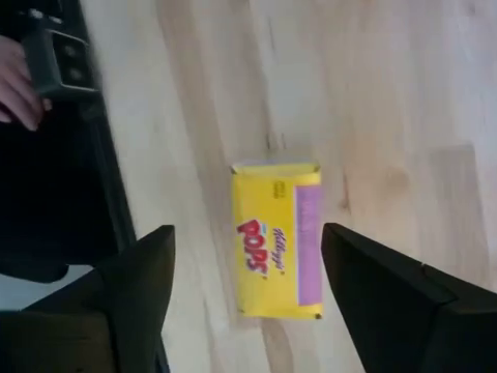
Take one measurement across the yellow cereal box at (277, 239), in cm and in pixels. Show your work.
Physical span ≈ 6.8 cm
Edges: (276, 163), (279, 316)
Span in pixels = √((279 − 276)² + (316 − 163)²) = 153 px
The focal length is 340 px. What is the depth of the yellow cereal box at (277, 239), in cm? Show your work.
Depth = focal length × physical span ÷ span in pixels = 340 × 6.8 ÷ 153 = 15.1 cm
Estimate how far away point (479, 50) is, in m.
0.222
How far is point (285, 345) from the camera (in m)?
0.285
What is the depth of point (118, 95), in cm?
28.7
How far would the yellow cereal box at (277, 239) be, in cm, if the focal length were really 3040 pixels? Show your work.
Depth = focal length × physical span ÷ span in pixels = 3040 × 6.8 ÷ 153 = 135.1 cm
